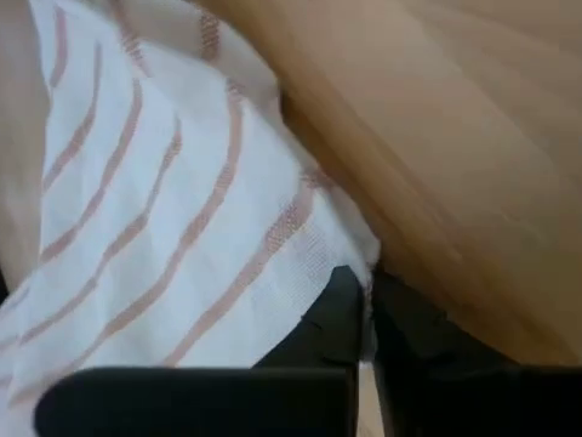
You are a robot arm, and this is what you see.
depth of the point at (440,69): 79 millimeters
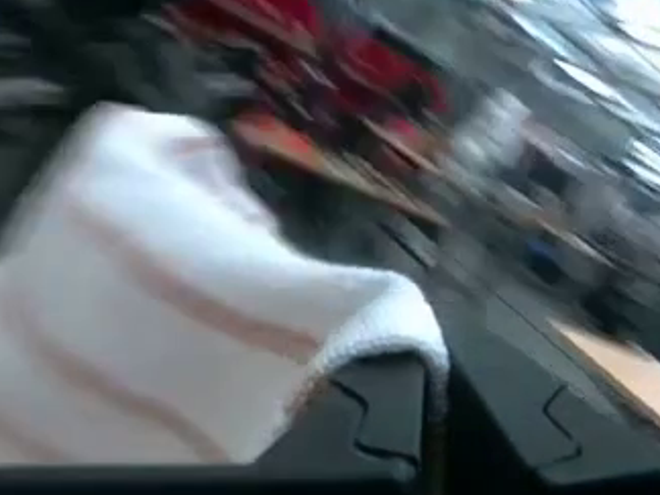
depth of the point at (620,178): 4434 millimeters
